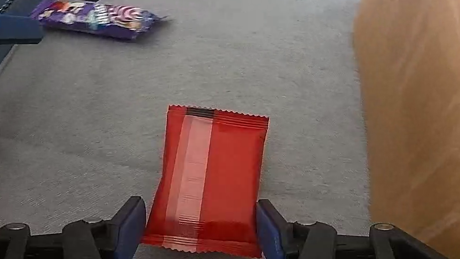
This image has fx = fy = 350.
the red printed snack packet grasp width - 1.5 in
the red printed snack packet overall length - 2.3 in
